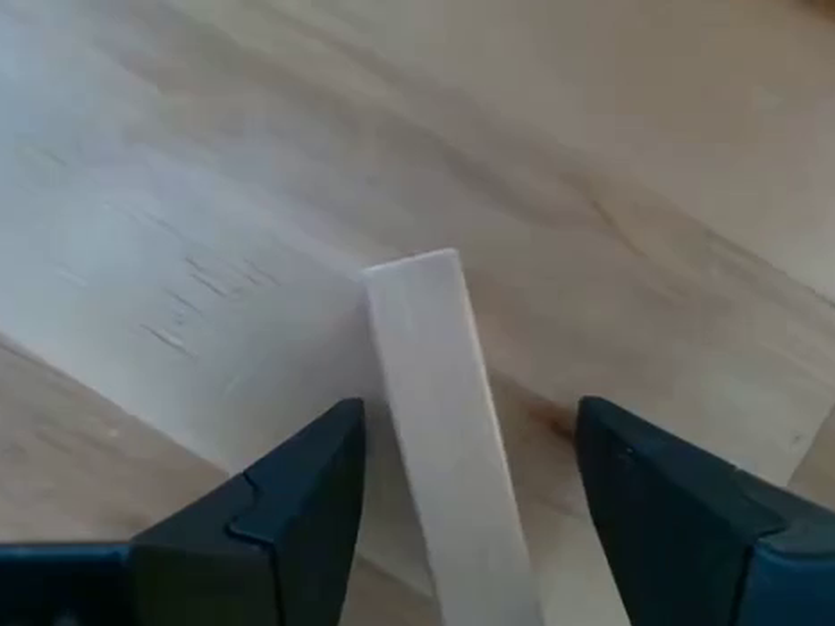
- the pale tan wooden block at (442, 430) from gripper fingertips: 17mm
